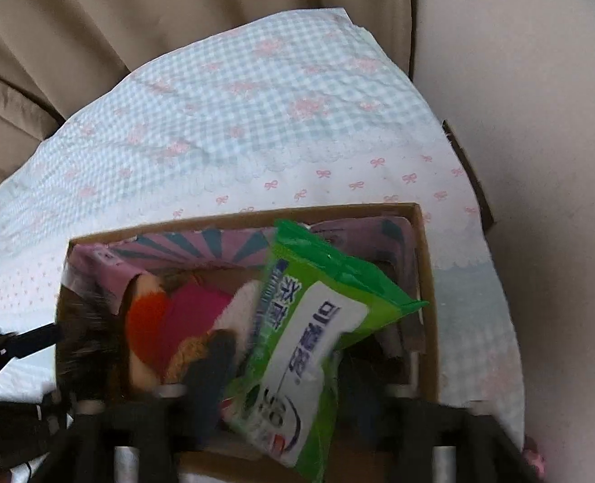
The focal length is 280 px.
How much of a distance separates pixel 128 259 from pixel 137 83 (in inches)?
15.17

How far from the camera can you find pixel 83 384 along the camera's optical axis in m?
0.187

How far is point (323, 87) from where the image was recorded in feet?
1.102

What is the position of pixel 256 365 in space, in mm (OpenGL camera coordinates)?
(-15, -46, -96)

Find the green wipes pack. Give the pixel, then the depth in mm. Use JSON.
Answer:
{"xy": [314, 348], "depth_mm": 86}

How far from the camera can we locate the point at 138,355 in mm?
213

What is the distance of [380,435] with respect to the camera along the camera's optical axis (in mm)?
58

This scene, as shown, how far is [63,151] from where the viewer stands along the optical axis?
43.8 cm

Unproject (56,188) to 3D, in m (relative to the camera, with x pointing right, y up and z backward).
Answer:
(-0.511, 0.129, -0.424)

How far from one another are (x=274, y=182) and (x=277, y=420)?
0.245m

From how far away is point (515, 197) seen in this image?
1.076ft

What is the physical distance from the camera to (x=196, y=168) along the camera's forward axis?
0.329 m

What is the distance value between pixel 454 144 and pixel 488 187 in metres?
0.132

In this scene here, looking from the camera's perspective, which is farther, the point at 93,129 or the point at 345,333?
the point at 93,129

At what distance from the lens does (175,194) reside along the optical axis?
324 millimetres

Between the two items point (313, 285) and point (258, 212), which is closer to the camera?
point (313, 285)

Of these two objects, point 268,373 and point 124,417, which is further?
point 268,373

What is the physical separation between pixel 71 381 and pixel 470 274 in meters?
0.402
